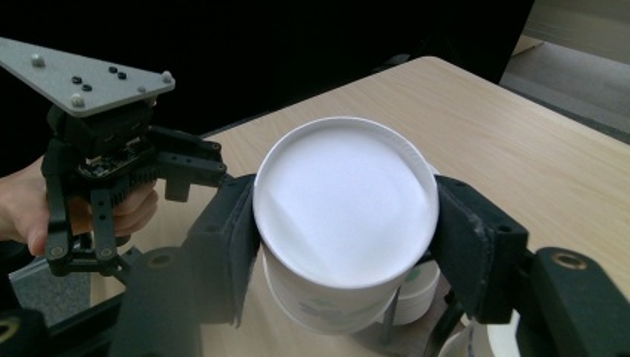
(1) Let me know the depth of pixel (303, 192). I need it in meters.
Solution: 0.087
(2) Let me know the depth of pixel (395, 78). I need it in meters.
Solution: 0.548
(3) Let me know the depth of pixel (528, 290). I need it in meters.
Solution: 0.067
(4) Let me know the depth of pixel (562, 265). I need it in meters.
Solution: 0.063
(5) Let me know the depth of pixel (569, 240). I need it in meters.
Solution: 0.296
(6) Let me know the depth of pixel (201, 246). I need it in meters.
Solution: 0.067
